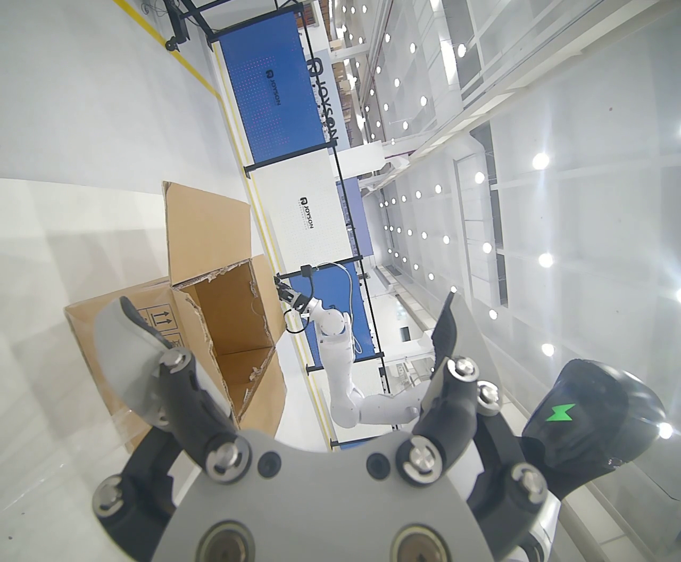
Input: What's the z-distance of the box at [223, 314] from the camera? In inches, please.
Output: Approximately 24.5 inches
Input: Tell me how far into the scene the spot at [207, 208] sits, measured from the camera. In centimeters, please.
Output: Approximately 36.7 centimeters
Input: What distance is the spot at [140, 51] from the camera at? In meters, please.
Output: Approximately 1.520 meters
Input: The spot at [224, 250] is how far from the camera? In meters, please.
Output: Approximately 0.435 meters
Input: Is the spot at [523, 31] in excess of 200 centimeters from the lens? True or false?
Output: True
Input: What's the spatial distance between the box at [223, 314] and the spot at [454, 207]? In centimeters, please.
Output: Approximately 627.7 centimeters
